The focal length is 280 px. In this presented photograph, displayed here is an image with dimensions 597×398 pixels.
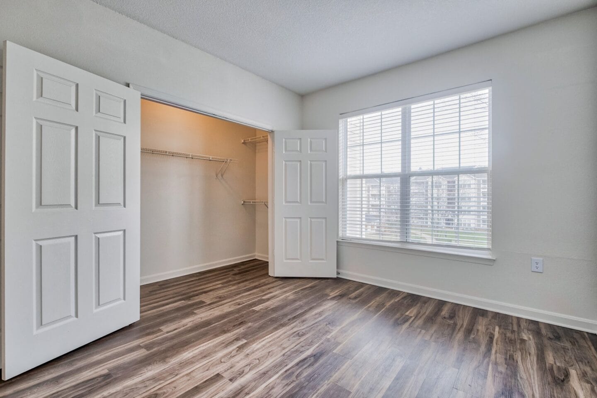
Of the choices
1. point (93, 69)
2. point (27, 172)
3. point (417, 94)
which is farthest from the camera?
point (417, 94)

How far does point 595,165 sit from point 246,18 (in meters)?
3.17

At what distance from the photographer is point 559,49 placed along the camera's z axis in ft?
7.88

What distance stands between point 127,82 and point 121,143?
22.8 inches

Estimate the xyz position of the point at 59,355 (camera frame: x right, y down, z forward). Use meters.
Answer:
(-1.60, 1.05, 1.84)

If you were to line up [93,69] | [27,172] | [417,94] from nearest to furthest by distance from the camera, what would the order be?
[27,172] → [93,69] → [417,94]

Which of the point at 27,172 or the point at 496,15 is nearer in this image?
the point at 27,172

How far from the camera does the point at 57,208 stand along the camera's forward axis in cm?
184

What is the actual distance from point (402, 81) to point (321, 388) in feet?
10.5

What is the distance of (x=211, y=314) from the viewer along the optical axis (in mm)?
2568

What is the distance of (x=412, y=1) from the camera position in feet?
7.18

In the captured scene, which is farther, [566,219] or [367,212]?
[367,212]

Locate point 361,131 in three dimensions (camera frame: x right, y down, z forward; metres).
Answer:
(0.84, -0.90, 3.67)

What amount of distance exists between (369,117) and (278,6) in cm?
180

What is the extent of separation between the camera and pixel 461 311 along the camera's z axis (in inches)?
106

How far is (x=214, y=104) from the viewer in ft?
10.0

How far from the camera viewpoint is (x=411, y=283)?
3213 millimetres

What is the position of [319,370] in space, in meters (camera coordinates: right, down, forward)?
(0.14, 1.09, 1.75)

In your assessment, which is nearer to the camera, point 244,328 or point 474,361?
point 474,361

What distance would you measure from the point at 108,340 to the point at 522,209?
368 centimetres

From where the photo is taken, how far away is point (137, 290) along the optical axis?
7.79ft

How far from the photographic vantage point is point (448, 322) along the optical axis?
2453 mm

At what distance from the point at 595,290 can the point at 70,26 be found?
4.63m
